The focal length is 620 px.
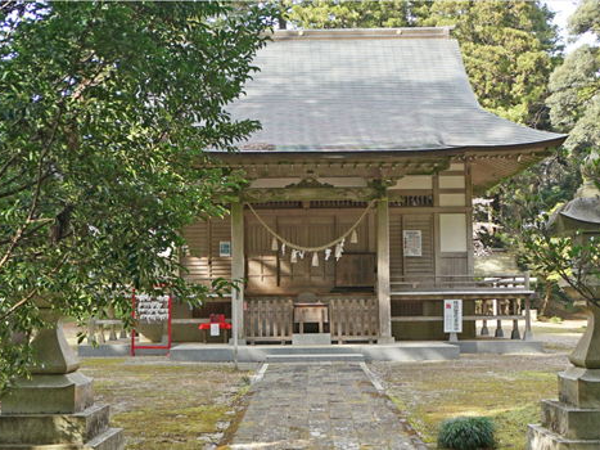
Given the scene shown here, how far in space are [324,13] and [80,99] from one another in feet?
90.9

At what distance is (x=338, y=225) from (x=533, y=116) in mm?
19483

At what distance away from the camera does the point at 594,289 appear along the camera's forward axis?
185 inches

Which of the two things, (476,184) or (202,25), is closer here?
(202,25)

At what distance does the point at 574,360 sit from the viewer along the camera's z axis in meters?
4.83

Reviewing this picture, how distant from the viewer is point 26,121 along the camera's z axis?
3.17m

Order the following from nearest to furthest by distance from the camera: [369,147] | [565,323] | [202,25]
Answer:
1. [202,25]
2. [369,147]
3. [565,323]

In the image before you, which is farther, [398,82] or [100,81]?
[398,82]

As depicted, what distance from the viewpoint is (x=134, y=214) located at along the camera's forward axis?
3.47 metres

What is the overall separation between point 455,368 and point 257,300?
4.53 m

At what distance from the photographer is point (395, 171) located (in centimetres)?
1291

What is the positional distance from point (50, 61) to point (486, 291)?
11.1 meters

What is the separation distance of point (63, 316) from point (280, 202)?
1002 cm

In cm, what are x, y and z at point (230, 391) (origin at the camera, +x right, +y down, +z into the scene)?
(-96, 229, 858)

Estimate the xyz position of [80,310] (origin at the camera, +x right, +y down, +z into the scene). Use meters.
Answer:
(-1.44, 0.56, 4.07)

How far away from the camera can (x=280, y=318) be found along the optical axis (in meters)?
12.7

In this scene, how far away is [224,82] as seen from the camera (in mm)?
4604

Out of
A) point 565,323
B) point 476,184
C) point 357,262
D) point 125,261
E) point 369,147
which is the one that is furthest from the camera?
point 565,323

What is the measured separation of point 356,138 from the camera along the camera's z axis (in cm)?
1266

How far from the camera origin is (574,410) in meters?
4.55

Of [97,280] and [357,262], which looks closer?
[97,280]

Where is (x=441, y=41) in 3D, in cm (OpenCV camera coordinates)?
(409, -531, 1821)

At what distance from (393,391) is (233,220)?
17.6 feet
